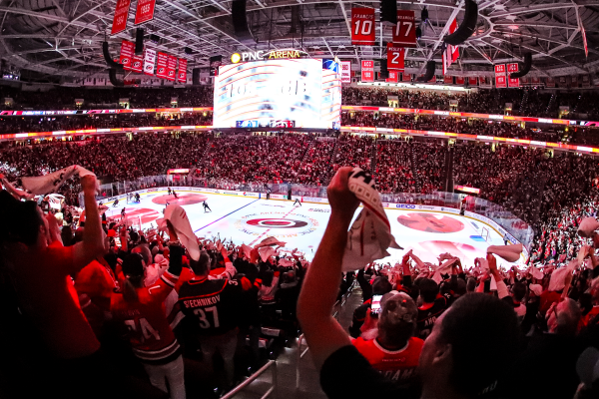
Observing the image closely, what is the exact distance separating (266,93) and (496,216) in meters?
19.2

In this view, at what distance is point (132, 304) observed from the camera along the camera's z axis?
3.50 metres

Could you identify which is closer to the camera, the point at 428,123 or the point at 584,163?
the point at 584,163

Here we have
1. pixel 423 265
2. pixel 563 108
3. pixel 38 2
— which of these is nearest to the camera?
pixel 423 265

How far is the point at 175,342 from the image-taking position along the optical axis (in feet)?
12.3

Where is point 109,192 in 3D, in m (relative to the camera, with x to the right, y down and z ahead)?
(-17.99, -0.71, 34.59)

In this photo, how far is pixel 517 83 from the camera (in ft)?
98.4

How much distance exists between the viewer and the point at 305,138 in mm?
48000

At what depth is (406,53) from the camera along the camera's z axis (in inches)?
1485

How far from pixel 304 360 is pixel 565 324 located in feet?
13.3

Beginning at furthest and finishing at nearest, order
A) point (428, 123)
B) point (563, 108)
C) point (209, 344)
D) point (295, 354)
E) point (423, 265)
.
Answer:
point (428, 123)
point (563, 108)
point (423, 265)
point (295, 354)
point (209, 344)

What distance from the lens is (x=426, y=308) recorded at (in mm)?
4320

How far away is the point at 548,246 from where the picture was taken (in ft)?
61.1

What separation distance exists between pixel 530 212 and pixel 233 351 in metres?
26.1

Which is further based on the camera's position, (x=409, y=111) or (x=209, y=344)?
(x=409, y=111)

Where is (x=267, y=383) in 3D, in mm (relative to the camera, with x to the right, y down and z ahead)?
(-415, 2357, 4680)

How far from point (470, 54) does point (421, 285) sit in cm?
4150

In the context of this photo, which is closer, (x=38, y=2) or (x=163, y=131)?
(x=38, y=2)

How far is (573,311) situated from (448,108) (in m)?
49.3

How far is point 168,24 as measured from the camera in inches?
1149

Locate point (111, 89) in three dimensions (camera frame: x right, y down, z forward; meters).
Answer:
(-29.35, -17.20, 57.03)

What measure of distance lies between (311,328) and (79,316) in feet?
7.32

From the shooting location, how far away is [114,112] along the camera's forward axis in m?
54.1
